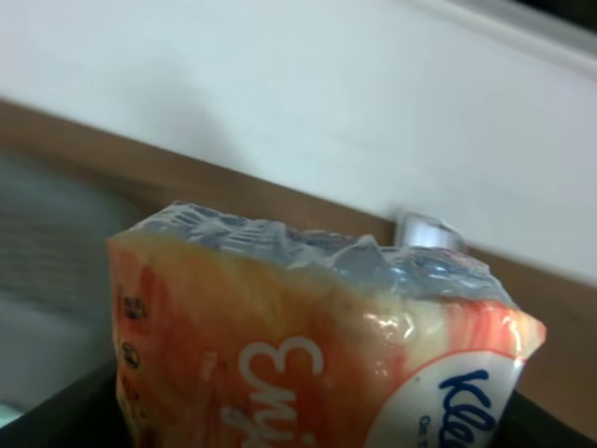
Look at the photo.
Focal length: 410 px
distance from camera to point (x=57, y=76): 579 mm.
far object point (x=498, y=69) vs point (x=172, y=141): Point (x=172, y=141).
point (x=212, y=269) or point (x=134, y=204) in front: Point (x=212, y=269).
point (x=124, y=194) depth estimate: 616 mm.
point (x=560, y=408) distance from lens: 642 mm.
